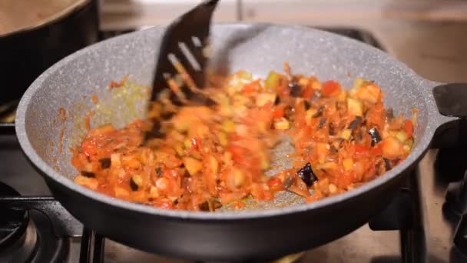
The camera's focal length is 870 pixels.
- 3D distance between the pan rim @ (224,214) and the spot at pixel (21,218): 18.5cm
- distance from camera to the spot at pixel (17,70): 72.4cm
- camera distance the spot at pixel (21,218) minus the pan rim @ (224,214): 10.1cm
